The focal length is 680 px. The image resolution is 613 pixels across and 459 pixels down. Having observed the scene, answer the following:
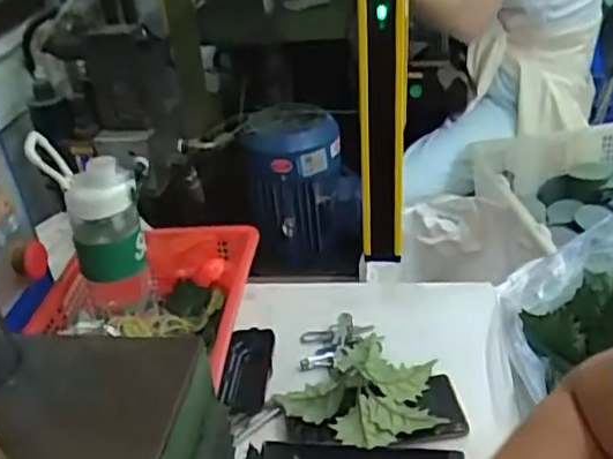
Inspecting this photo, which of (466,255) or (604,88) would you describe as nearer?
(466,255)

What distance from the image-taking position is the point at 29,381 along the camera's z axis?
51.4 cm

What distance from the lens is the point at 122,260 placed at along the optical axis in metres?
0.75

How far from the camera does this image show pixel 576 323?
721 millimetres

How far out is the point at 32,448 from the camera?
1.602 ft

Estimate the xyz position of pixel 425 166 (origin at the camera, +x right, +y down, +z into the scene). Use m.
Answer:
(0.230, -0.122, 1.320)

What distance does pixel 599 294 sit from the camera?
2.389 feet

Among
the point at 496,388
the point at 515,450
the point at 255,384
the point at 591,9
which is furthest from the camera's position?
the point at 591,9

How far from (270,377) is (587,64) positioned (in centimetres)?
92.8

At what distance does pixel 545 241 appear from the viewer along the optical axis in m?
1.06

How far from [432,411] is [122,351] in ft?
0.95

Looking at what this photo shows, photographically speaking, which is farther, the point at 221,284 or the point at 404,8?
the point at 221,284

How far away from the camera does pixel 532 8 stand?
1148 mm

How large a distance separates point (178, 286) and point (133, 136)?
0.46m

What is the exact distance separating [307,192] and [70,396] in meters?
0.88

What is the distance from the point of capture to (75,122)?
1.23 meters

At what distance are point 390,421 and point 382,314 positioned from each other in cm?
17.0

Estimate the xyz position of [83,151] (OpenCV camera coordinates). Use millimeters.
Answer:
(-419, -146, 1261)

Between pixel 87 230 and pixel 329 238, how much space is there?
0.73m

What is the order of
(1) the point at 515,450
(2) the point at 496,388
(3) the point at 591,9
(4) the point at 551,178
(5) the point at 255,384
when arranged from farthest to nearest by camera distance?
(4) the point at 551,178, (3) the point at 591,9, (5) the point at 255,384, (2) the point at 496,388, (1) the point at 515,450

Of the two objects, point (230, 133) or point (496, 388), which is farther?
point (230, 133)

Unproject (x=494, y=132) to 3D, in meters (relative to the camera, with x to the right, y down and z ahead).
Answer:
(0.389, -0.202, 1.419)

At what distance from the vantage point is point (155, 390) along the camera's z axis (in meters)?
0.50
